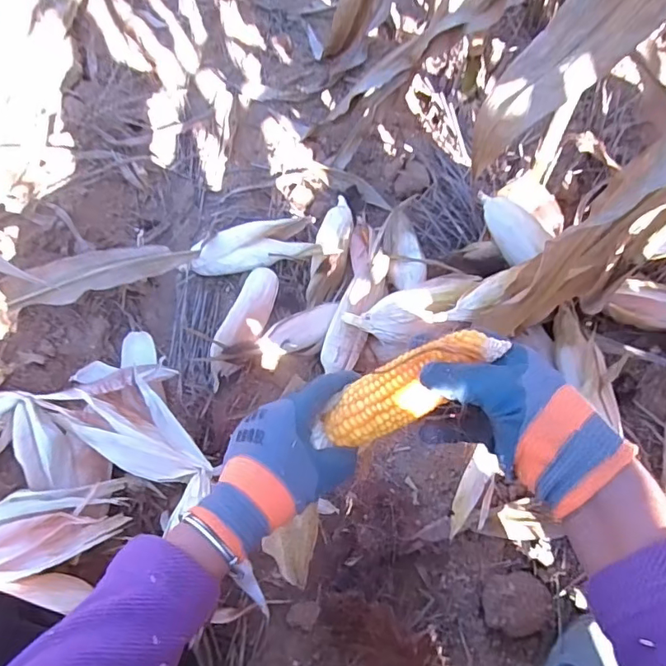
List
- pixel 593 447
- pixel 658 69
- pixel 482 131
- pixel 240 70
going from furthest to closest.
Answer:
pixel 240 70 → pixel 658 69 → pixel 482 131 → pixel 593 447

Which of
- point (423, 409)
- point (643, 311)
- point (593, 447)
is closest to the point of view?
point (593, 447)

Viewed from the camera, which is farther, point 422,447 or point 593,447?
point 422,447

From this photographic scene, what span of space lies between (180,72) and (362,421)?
110.4 centimetres

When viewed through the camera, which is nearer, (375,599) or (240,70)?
(375,599)

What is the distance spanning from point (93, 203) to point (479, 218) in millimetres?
705

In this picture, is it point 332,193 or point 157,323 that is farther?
point 332,193

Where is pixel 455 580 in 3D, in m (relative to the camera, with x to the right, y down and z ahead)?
(0.168, 0.340, 0.692)

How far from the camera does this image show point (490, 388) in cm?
32.4

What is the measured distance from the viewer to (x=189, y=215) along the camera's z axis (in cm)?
96.3

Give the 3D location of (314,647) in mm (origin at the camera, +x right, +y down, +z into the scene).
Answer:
(-25, 416, 667)

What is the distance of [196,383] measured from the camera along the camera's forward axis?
80.7 cm

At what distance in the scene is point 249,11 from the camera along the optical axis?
4.073 ft

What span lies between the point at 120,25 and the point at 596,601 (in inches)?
56.99

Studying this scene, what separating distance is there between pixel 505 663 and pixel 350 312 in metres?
0.515

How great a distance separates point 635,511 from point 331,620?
50.0 cm

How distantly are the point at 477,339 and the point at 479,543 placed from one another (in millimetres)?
456

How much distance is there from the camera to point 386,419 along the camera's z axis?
14.54 inches

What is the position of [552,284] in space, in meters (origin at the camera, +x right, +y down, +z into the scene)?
(0.254, -0.056, 0.584)

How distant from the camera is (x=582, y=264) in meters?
0.607

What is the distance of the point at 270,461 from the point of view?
1.158ft

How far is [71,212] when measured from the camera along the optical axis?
0.907 meters

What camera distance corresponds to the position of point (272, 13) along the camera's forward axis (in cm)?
123.9
